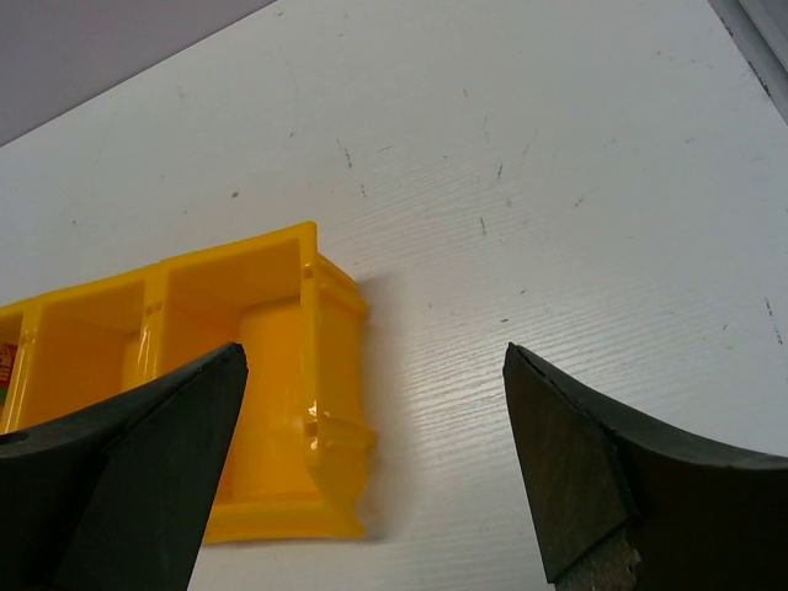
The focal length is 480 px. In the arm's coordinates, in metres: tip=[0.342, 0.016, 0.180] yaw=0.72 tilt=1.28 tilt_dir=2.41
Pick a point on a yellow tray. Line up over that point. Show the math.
Yellow tray: pixel (94, 339)
Spot straight below the gripper: (483, 423)
Gap right in the image ≈ -0.307 m
Gap up in the image ≈ 0.072 m
Image right, in the arm's axes = (cos(yaw), sin(yaw)) = (cos(0.72), sin(0.72)) = (0.752, 0.659)
Image up, in the arm's axes = (-sin(yaw), cos(yaw)) = (-0.659, 0.752)
Move = gap right × image right + gap up × image up = -0.307 × (0.752, 0.659) + 0.072 × (-0.659, 0.752) = (-0.278, -0.148) m
Target = tip + move = (0.342, 0.016) + (-0.278, -0.148) = (0.064, -0.132) m
Distance to move = √((-0.278)² + (-0.148)²) = 0.315 m
Already lined up (within 0.02 m)? 0.315 ≥ 0.02, so no
